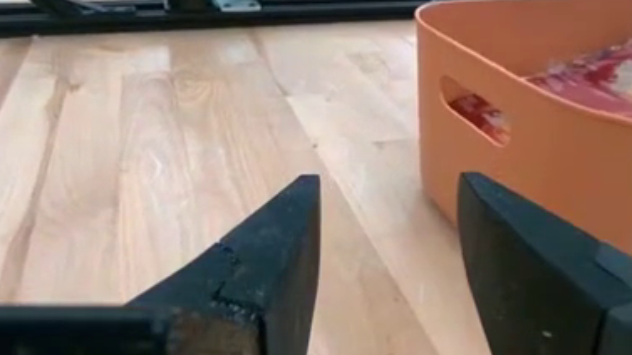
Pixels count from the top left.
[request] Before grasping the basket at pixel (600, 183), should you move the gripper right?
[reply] yep
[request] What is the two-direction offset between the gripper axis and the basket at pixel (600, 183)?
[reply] Right: 0.096 m, down: 0.051 m.
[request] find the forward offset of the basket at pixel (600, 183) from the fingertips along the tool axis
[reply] About 0.095 m.
